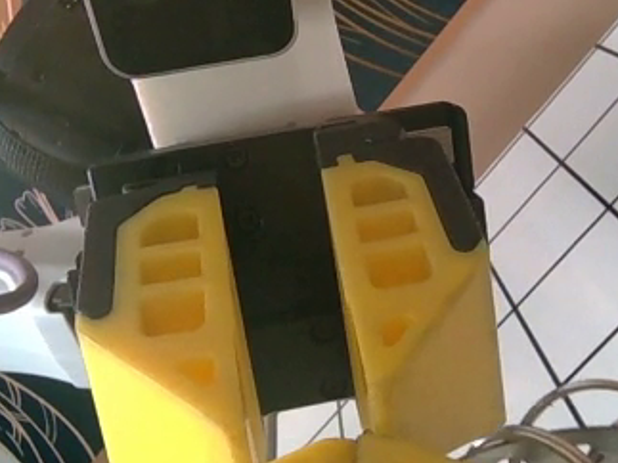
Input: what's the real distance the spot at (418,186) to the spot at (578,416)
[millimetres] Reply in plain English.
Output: The vector from the spot at (418,186) to the spot at (578,416) has a length of 344mm.
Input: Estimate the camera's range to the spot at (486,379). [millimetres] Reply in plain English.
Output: The estimated depth of the spot at (486,379) from the camera is 127mm.
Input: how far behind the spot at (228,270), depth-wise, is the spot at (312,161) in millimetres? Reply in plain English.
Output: The additional distance from the camera to the spot at (312,161), beyond the spot at (228,270), is 41mm.
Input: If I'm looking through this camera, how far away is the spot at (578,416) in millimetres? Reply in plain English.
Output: The picture puts the spot at (578,416) at a depth of 438mm.
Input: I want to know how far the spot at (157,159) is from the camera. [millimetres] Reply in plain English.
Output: The distance between the lens and the spot at (157,159) is 170mm.
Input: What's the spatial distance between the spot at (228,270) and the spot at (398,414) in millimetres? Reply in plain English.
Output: The real-world distance between the spot at (228,270) and the spot at (398,414) is approximately 40mm.
